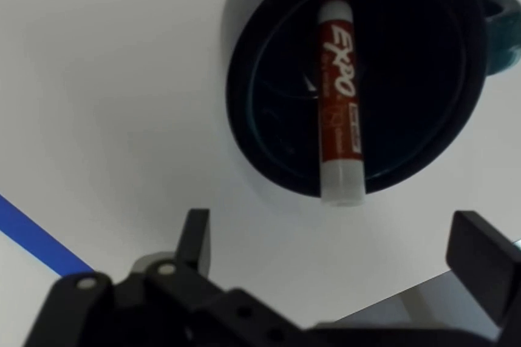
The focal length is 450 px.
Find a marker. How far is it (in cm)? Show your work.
Position in the image: (343, 192)
Opposite edges: (319, 102), (357, 101)
Size in the image = sqrt((357 - 319)^2 + (102 - 101)^2) = 38 px
True size ≈ 1.6 cm
Depth = focal length * true size / size in the image = 450 * 1.6 / 38 = 18.9 cm
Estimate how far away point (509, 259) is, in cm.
12.6
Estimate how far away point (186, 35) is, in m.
0.239
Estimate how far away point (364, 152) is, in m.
0.200
